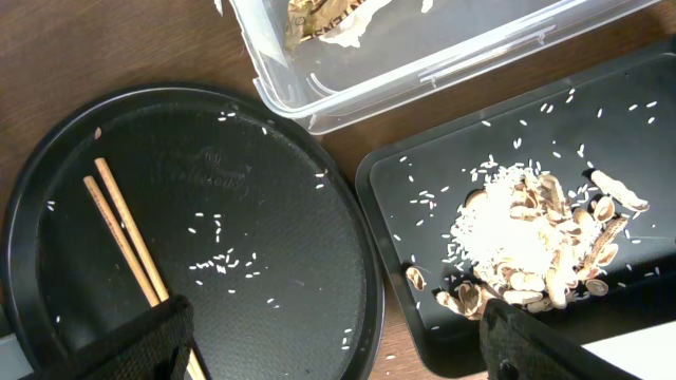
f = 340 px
Pick the farther one: the spot at x=91, y=21 or the spot at x=518, y=216.
Answer: The spot at x=91, y=21
What is the true 3D distance from the spot at x=48, y=329 to the spot at x=518, y=216 (mm)?
Answer: 459 mm
quick q: the spot at x=48, y=329 farther from cam than the spot at x=609, y=261? Answer yes or no.
Answer: Yes
The spot at x=338, y=17 from the spot at x=91, y=21, distance (mm)?
Answer: 237 mm
What's the spatial distance between the spot at x=110, y=264 and the spot at x=609, y=261 (mm)?
Answer: 440 mm
Checking: how far is the spot at x=249, y=251 from my camera right now (mm)?
Answer: 308 mm
Check if the spot at x=338, y=17 is closer to camera than the spot at x=110, y=264. Answer yes or no.
Answer: Yes
